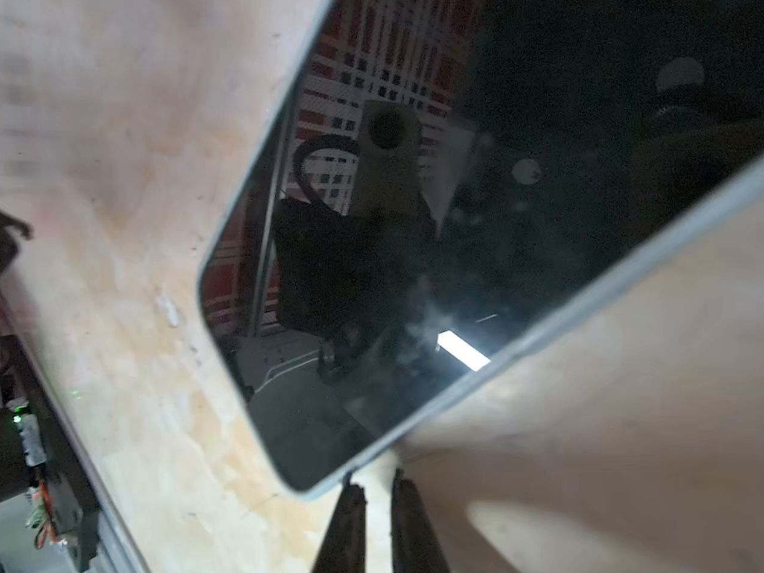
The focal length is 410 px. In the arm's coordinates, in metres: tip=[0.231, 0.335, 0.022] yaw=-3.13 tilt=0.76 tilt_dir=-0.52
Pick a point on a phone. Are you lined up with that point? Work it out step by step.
Phone: pixel (542, 183)
Where the gripper would land if lowered straight down: (398, 495)
Error right in the image ≈ 0.035 m
Error up in the image ≈ 0.069 m
Image right, in the arm's axes = (cos(yaw), sin(yaw)) = (cos(-3.13), sin(-3.13)) = (-1.000, -0.012)
Image up, in the arm's axes = (-sin(yaw), cos(yaw)) = (0.012, -1.000)
Move = error right × image right + error up × image up = 0.035 × (-1.000, -0.012) + 0.069 × (0.012, -1.000) = (-0.034, -0.069) m
New position = tip + move = (0.231, 0.335) + (-0.034, -0.069) = (0.197, 0.266) m
Distance to move = √((-0.034)² + (-0.069)²) = 0.077 m
Lined up (within 0.02 m)? 0.077 ≥ 0.02, so no
